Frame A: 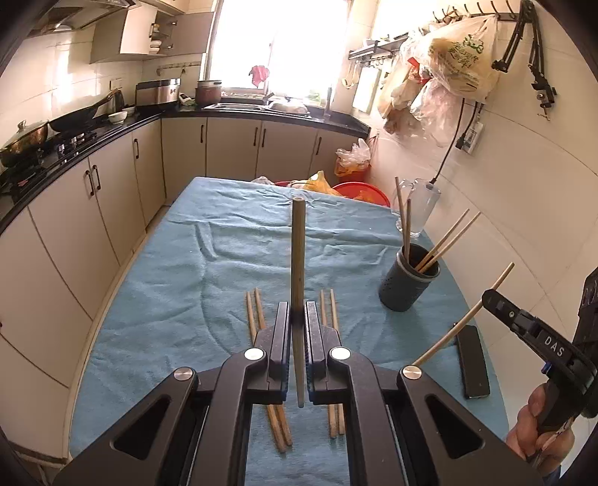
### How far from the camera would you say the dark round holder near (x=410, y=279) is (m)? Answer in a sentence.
Measured from the camera, the dark round holder near (x=410, y=279) is 0.329 meters away.

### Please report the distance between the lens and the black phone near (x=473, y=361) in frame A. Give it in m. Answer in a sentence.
The z-distance from the camera to the black phone near (x=473, y=361) in frame A is 0.295 meters.

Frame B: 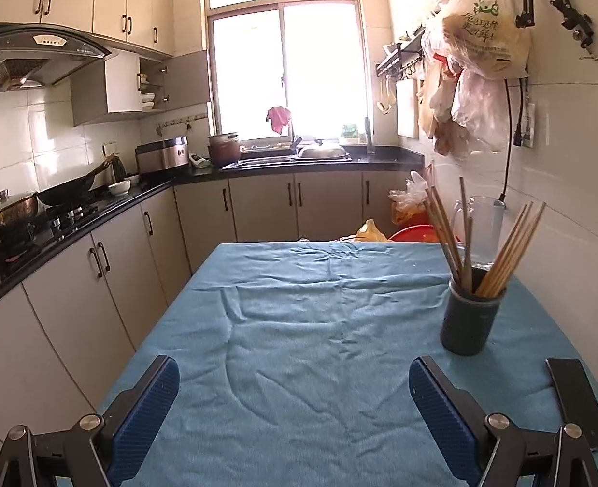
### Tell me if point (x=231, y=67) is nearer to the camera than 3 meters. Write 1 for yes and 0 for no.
1

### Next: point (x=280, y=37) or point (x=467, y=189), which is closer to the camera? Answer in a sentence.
In this photo, of point (x=280, y=37) and point (x=467, y=189), the one closer to the camera is point (x=467, y=189).

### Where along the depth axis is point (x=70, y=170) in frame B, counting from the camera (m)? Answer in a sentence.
In camera coordinates, point (x=70, y=170) in frame B has a depth of 1.332 meters.

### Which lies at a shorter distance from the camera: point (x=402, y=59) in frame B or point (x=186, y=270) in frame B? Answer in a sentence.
Comparing point (x=402, y=59) in frame B with point (x=186, y=270) in frame B, the nearer to the camera is point (x=402, y=59) in frame B.

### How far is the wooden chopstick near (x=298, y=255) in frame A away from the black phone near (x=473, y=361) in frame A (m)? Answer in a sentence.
The real-world distance between the wooden chopstick near (x=298, y=255) in frame A and the black phone near (x=473, y=361) in frame A is approximately 0.432 meters.

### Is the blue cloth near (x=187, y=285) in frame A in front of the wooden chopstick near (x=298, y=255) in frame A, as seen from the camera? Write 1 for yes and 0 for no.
0

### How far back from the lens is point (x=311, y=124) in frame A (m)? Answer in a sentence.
From the lens, point (x=311, y=124) in frame A is about 1.328 meters away.

